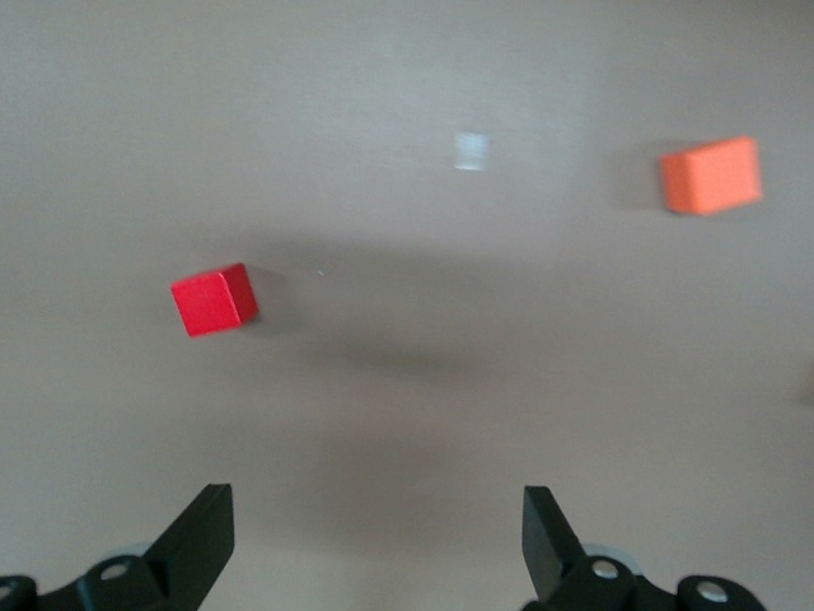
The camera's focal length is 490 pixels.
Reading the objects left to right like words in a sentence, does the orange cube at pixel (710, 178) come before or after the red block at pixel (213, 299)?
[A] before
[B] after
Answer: B
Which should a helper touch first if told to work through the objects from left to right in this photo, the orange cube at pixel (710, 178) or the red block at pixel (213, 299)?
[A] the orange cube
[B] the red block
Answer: B
